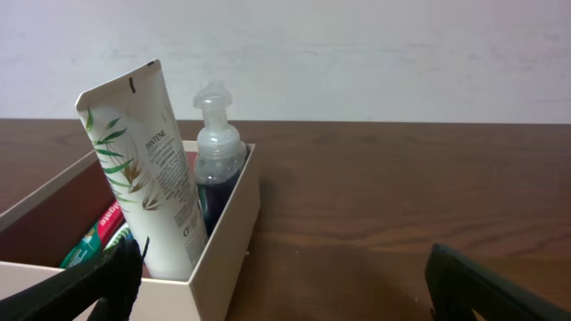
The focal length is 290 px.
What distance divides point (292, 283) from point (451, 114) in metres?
0.49

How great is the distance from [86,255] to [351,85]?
0.50 meters

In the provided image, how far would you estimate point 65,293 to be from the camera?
0.215 ft

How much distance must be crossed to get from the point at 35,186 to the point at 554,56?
35.02 inches

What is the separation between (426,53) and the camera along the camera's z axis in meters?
0.52

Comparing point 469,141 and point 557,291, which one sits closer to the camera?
point 557,291

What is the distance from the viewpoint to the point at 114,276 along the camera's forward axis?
3.25 inches

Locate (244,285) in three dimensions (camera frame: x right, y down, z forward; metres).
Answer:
(-0.037, 0.123, 0.280)

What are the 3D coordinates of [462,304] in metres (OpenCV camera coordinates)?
(0.047, 0.038, 0.076)

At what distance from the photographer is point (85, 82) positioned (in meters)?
0.63

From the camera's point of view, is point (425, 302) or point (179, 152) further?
point (425, 302)

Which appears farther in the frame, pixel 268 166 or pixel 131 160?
pixel 268 166

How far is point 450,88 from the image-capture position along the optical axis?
55.2 cm

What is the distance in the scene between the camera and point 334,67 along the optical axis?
556 mm

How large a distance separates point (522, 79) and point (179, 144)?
0.63 m

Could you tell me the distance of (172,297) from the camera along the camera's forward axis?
0.18m

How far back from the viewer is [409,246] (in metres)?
0.31
